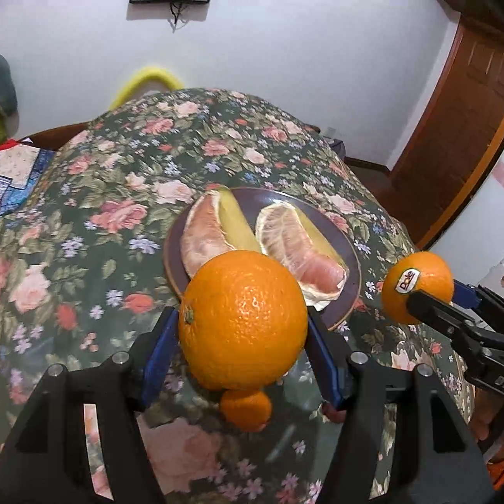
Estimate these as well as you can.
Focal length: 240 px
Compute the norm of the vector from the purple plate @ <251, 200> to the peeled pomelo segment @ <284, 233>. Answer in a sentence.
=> They're about 84mm apart.
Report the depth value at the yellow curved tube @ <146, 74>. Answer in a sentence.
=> The yellow curved tube @ <146, 74> sits about 943mm away.
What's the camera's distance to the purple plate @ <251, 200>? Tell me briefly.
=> Roughly 279mm.
